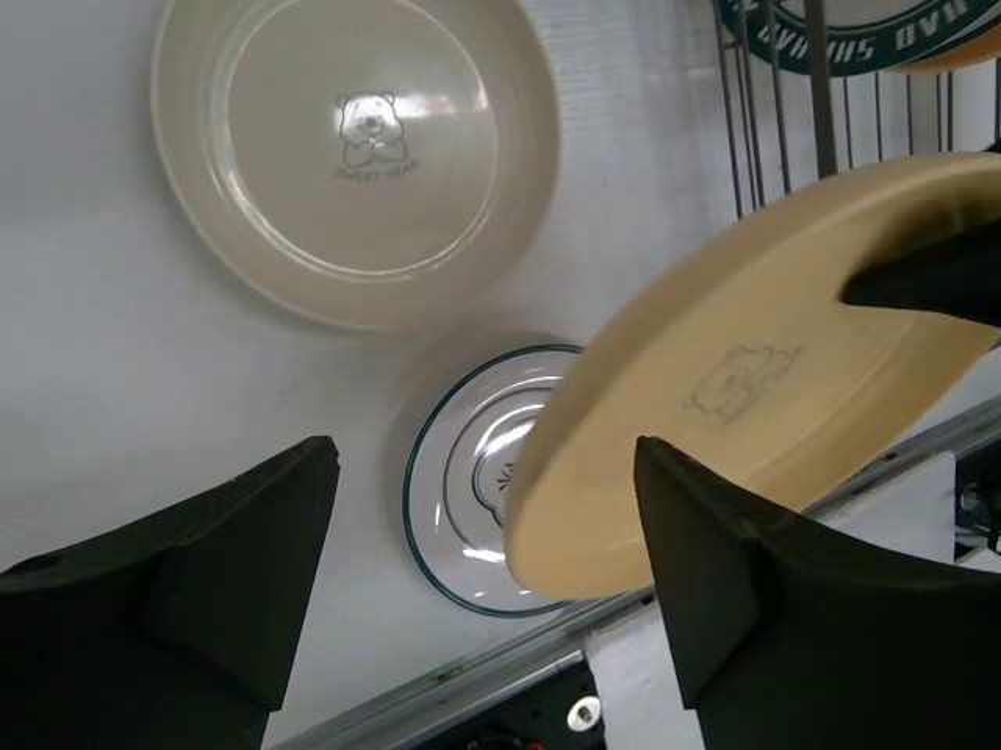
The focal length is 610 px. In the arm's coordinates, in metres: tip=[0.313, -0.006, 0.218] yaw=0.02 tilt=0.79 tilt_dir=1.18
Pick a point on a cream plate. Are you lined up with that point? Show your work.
Cream plate: at (358, 155)
Going straight down, the gripper lands at: (356, 352)
Error right in the picture ~ 0.004 m
Error up in the picture ~ 0.101 m
Picture right, in the arm's axes = (cos(yaw), sin(yaw)) = (cos(0.02), sin(0.02)) = (1.000, 0.020)
Picture up, in the arm's axes = (-sin(yaw), cos(yaw)) = (-0.020, 1.000)
Move = error right * picture right + error up * picture up = 0.004 * (1.000, 0.020) + 0.101 * (-0.020, 1.000) = (0.002, 0.101) m
Goal = tip + move = (0.313, -0.006) + (0.002, 0.101) = (0.315, 0.095) m
Length of the move = sqrt(0.002**2 + 0.101**2) = 0.101 m
Lined up (within 0.02 m)? 0.101 >= 0.02, so no
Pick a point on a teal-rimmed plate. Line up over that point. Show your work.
Teal-rimmed plate: at (843, 25)
Going straight down, the gripper lands at: (356, 352)
Error right in the picture ~ 0.253 m
Error up in the picture ~ 0.172 m
Picture right, in the arm's axes = (cos(yaw), sin(yaw)) = (cos(0.02), sin(0.02)) = (1.000, 0.020)
Picture up, in the arm's axes = (-sin(yaw), cos(yaw)) = (-0.020, 1.000)
Move = error right * picture right + error up * picture up = 0.253 * (1.000, 0.020) + 0.172 * (-0.020, 1.000) = (0.250, 0.177) m
Goal = tip + move = (0.313, -0.006) + (0.250, 0.177) = (0.563, 0.171) m
Length of the move = sqrt(0.250**2 + 0.177**2) = 0.306 m
Lined up to begin with (within 0.02 m)? 0.306 >= 0.02, so no
